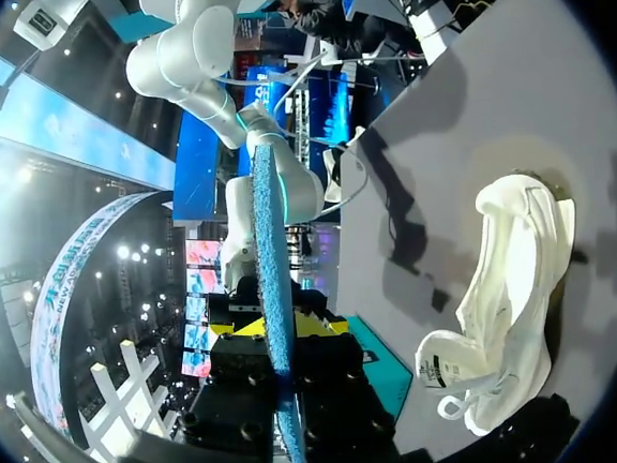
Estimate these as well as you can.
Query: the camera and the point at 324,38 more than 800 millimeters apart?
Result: yes
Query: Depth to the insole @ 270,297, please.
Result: 6.8 centimeters from the camera.
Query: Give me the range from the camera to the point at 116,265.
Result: Roughly 358.4 centimeters from the viewpoint.
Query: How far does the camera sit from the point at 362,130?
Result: It's about 142.4 centimeters away.
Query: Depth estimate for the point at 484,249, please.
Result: Roughly 16.4 centimeters from the viewpoint.
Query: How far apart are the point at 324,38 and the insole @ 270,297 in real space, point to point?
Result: Somewhere around 155.7 centimeters.
